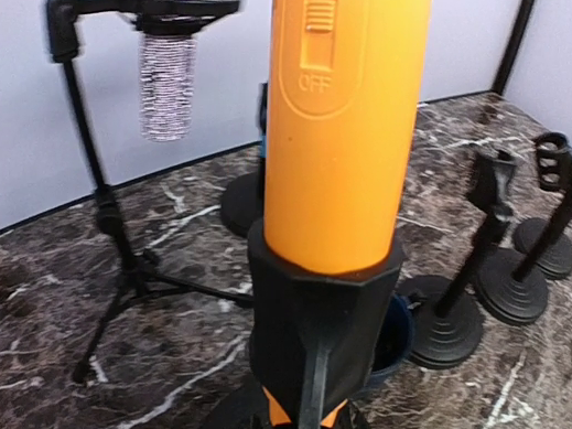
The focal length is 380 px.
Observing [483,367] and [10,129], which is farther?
[10,129]

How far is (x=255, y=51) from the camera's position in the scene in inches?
19.88

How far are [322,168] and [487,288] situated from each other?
0.40m

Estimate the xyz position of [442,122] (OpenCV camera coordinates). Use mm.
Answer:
(302, -180, 679)

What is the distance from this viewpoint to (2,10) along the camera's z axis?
0.960 ft

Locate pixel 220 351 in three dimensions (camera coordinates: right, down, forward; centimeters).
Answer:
(-6.3, 13.1, 34.5)

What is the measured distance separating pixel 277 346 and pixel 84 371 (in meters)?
0.31

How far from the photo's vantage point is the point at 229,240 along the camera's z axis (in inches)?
17.48

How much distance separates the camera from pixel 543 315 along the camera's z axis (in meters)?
0.38

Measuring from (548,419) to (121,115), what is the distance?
628 mm

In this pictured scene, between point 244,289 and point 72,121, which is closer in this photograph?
point 244,289

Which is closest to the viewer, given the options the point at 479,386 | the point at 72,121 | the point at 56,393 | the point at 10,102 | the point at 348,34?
the point at 348,34

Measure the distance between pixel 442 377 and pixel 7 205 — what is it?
594mm

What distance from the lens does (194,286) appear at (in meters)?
0.35

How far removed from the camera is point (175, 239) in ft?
1.44

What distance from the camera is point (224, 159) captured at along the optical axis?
55.2 cm

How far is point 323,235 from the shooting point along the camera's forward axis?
0.08m

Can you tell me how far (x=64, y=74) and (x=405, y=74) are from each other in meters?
0.21

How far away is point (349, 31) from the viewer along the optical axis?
6.2 centimetres

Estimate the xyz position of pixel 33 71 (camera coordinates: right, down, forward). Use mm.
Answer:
(-299, -173, 359)

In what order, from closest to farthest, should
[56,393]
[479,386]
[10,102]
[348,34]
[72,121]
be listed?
[348,34] < [56,393] < [479,386] < [10,102] < [72,121]

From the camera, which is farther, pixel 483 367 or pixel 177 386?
pixel 483 367

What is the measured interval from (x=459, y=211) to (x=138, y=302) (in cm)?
43.6
